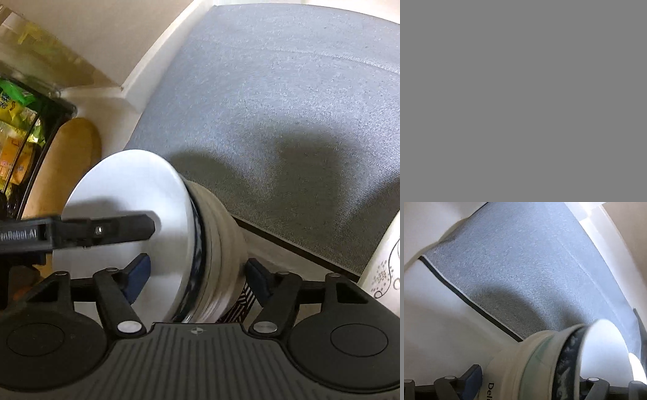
At what distance from the camera does the spot at (609, 222) appear?
0.490m.
At what distance from the camera does the spot at (517, 252) appear?
0.228m.
At what distance from the camera does the spot at (479, 355) appear?
0.159m.
At what distance from the camera does the spot at (462, 312) appear?
0.161m.
At what distance from the camera does the spot at (431, 355) appear?
0.131m.
At what distance from the camera does the spot at (486, 335) appear?
0.170m.
How much is the distance from the spot at (431, 355) to the spot at (462, 312)?
0.045m.
From this vantage point, how far off is the spot at (565, 283)?
0.280m.
